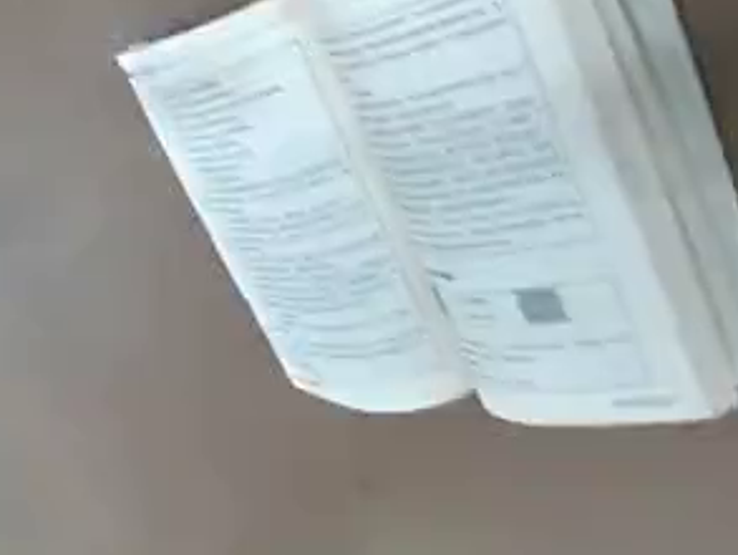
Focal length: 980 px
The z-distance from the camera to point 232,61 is 489 mm.
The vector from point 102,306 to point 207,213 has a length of 242 mm.
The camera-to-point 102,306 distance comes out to 780 mm.
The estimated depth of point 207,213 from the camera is 577 mm.
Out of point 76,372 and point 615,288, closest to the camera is point 615,288.
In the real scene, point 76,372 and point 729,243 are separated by 626 mm, point to point.
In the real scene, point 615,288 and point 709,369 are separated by 54 mm, point to point.
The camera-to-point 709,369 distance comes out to 424 mm.
